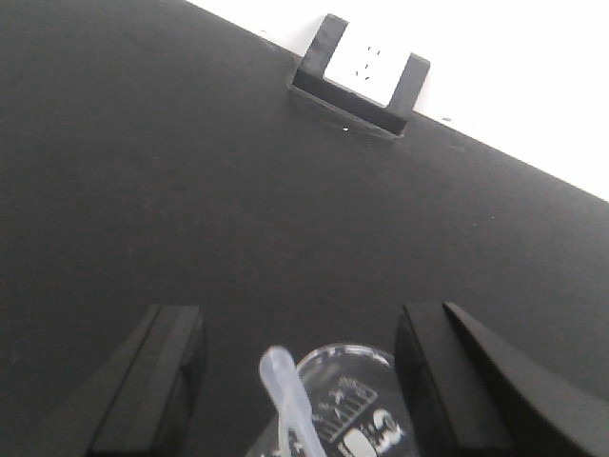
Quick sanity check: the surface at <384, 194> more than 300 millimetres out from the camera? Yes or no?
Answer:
yes
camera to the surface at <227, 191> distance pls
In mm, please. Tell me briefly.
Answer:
Looking through the camera, the surface at <227, 191> is about 390 millimetres away.
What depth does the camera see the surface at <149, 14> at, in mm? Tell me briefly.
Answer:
The camera is separated from the surface at <149, 14> by 561 millimetres.
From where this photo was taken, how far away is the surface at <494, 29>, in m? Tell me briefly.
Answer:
From where the picture was taken, the surface at <494, 29> is about 0.543 metres away.
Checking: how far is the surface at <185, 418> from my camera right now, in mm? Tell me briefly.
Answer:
Measured from the camera, the surface at <185, 418> is 97 millimetres away.
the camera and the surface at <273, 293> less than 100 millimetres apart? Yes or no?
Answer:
no
